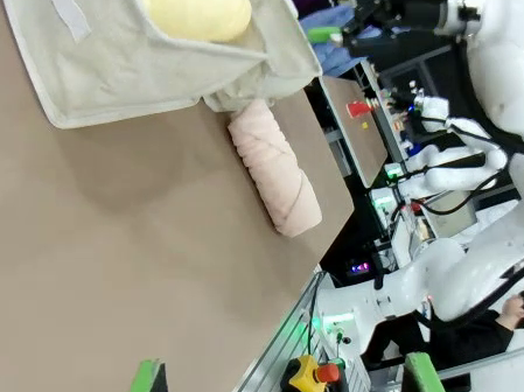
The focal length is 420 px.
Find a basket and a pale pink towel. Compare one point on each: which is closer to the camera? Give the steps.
Basket: pixel (104, 57), depth ≈ 30.0 cm
Pale pink towel: pixel (274, 165), depth ≈ 62.4 cm
Compare the depths: 30.0 < 62.4
Closer: basket
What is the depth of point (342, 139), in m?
2.008
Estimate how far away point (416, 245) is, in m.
2.618
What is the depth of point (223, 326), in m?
0.476
